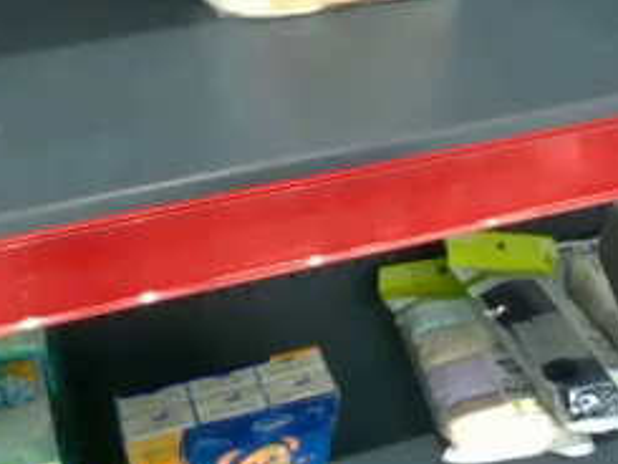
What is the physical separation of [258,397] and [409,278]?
0.30 m

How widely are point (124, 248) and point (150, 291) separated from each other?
2.3cm

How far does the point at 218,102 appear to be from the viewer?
393 mm

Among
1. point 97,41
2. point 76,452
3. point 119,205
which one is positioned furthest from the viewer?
point 76,452

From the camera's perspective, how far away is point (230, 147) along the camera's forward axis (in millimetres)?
365

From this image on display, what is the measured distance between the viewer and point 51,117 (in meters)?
0.38

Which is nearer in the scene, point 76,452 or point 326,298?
point 76,452

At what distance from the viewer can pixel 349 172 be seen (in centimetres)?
36.0

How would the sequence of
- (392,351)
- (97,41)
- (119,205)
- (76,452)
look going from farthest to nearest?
(392,351), (76,452), (97,41), (119,205)

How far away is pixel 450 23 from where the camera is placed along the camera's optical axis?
0.46m

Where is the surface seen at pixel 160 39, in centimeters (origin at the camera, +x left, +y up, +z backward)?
(8.0, 10.4, -44.1)

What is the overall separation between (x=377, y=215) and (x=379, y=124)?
1.67 inches

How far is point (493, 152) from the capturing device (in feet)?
1.24

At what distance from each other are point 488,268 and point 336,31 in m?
0.43

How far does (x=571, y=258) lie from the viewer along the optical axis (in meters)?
0.89

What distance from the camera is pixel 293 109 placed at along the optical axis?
0.39m

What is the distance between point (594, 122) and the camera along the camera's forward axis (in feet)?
1.30

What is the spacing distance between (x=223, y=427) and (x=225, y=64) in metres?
0.28

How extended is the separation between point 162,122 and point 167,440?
0.916ft

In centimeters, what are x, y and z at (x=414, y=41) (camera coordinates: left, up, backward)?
(-5.5, 10.0, -44.5)

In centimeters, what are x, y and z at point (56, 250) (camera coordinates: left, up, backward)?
(10.2, -0.8, -32.5)

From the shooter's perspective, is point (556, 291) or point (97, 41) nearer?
point (97, 41)

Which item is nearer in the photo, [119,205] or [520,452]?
[119,205]
